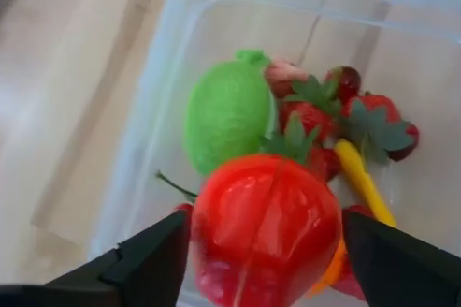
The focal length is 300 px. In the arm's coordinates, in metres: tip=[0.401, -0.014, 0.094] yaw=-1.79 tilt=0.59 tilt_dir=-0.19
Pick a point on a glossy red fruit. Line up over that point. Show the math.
Glossy red fruit: at (256, 201)
Going straight down, the gripper lands at: (268, 224)
Error right in the image ~ -0.004 m
Error up in the image ~ 0.006 m
Image right, in the arm's axes = (cos(yaw), sin(yaw)) = (cos(-1.79), sin(-1.79)) = (-0.217, -0.976)
Image up, in the arm's axes = (-sin(yaw), cos(yaw)) = (0.976, -0.217)
Move = error right * image right + error up * image up = -0.004 * (-0.217, -0.976) + 0.006 * (0.976, -0.217) = (0.007, 0.003) m
Goal = tip + move = (0.401, -0.014) + (0.007, 0.003) = (0.408, -0.011) m
Distance to move = sqrt(0.007**2 + 0.003**2) = 0.008 m
Lined up before moving (within 0.02 m)? 0.008 < 0.02, so yes
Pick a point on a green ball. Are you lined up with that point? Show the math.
Green ball: at (229, 110)
Going straight down, the gripper lands at: (268, 224)
Error right in the image ~ -0.016 m
Error up in the image ~ 0.059 m
Image right, in the arm's axes = (cos(yaw), sin(yaw)) = (cos(-1.79), sin(-1.79)) = (-0.217, -0.976)
Image up, in the arm's axes = (-sin(yaw), cos(yaw)) = (0.976, -0.217)
Move = error right * image right + error up * image up = -0.016 * (-0.217, -0.976) + 0.059 * (0.976, -0.217) = (0.061, 0.003) m
Goal = tip + move = (0.401, -0.014) + (0.061, 0.003) = (0.462, -0.011) m
Distance to move = sqrt(0.061**2 + 0.003**2) = 0.061 m
Lined up (within 0.02 m)? 0.061 >= 0.02, so no
